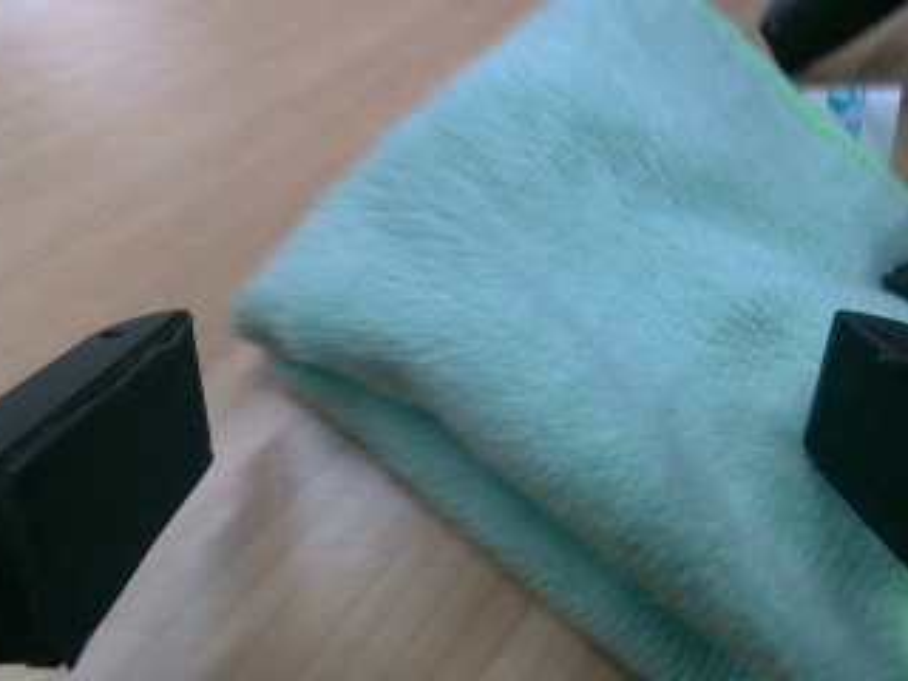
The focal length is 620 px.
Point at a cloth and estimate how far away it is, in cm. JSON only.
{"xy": [549, 296], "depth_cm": 9.8}
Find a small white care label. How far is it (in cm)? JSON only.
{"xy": [864, 106], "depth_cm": 12.6}
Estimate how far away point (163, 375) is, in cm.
7.6
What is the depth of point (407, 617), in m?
0.108
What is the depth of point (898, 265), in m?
0.113
